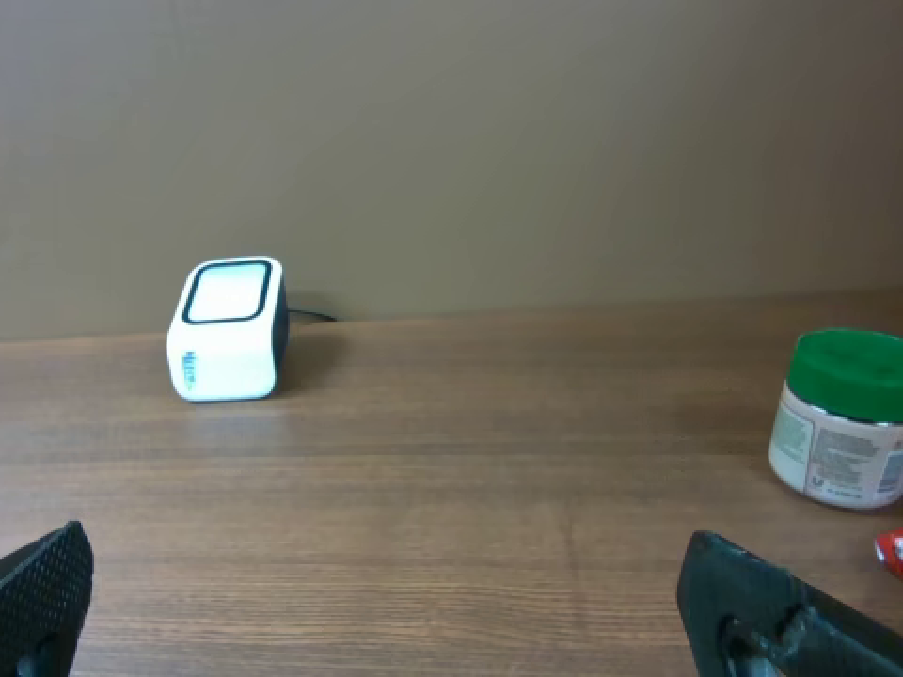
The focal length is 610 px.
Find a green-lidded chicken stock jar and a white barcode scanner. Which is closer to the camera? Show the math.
Green-lidded chicken stock jar: at (866, 377), depth ≈ 31.9 cm
White barcode scanner: at (226, 339), depth ≈ 50.0 cm
Depths: 31.9 < 50.0
Answer: green-lidded chicken stock jar
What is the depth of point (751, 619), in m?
0.076
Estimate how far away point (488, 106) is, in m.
0.549
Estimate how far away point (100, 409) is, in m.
0.529
